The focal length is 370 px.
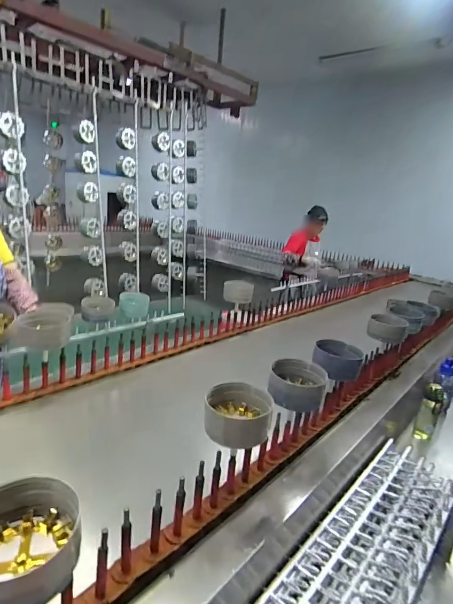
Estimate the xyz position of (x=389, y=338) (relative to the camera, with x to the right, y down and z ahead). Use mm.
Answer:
(641, 142, 1455)

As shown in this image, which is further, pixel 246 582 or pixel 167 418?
pixel 167 418

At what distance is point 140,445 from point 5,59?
2.09m

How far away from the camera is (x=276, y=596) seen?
742 mm

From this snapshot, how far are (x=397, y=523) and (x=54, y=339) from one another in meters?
1.08

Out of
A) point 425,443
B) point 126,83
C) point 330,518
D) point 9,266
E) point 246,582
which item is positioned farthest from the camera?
point 126,83

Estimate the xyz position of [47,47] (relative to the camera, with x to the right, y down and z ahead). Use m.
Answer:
(-0.993, -1.412, 2.052)

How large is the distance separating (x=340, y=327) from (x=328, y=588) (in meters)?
1.08

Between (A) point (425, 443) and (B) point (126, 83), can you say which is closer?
(A) point (425, 443)

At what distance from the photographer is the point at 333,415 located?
3.837 feet

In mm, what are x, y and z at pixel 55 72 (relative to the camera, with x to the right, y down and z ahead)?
(-986, -1318, 2127)

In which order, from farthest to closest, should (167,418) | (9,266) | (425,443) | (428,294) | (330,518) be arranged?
(428,294) → (9,266) → (425,443) → (167,418) → (330,518)

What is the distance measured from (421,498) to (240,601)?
0.66 m

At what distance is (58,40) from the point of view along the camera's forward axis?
2110 mm

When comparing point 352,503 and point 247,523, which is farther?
point 352,503

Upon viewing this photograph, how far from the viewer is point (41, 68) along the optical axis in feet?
6.87

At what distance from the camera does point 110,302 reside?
163.3 cm

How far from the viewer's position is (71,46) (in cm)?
214.7

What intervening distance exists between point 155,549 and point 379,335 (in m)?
1.14

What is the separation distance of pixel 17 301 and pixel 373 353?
146.4cm

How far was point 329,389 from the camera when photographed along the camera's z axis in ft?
3.59

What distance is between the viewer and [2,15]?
6.476 feet

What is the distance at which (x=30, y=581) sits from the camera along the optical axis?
42.1 cm
